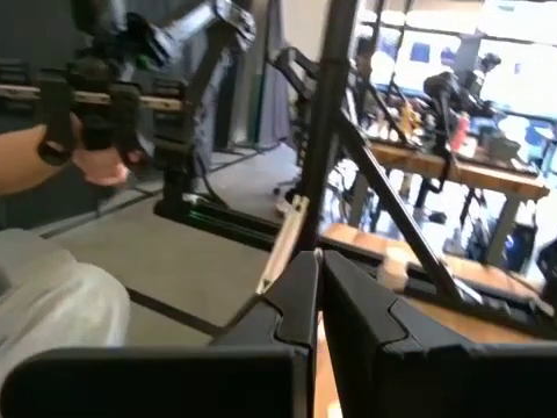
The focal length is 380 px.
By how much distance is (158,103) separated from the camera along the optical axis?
420 millimetres

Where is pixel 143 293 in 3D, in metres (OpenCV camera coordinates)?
(-0.621, 0.387, 1.763)

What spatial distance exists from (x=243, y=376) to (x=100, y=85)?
42.8 cm

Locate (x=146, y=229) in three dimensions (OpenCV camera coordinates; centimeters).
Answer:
(-80.9, 12.4, 235.7)

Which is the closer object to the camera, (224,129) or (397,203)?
(397,203)

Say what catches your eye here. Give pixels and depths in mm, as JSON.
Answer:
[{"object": "thin brush", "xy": [284, 237], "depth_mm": 532}]

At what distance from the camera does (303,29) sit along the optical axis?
12.014ft

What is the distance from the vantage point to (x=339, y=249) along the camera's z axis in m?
0.614

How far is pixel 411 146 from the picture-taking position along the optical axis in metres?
1.549

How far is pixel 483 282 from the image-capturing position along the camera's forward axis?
1.883 ft

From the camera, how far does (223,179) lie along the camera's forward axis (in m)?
3.230

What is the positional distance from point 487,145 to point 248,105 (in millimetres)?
2402

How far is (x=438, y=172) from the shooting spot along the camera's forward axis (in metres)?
1.394

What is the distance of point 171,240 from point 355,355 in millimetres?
2280

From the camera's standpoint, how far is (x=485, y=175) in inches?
53.34

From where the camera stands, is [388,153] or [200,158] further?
[388,153]

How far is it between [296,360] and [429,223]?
8.689 ft

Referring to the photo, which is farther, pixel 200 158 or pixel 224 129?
pixel 224 129
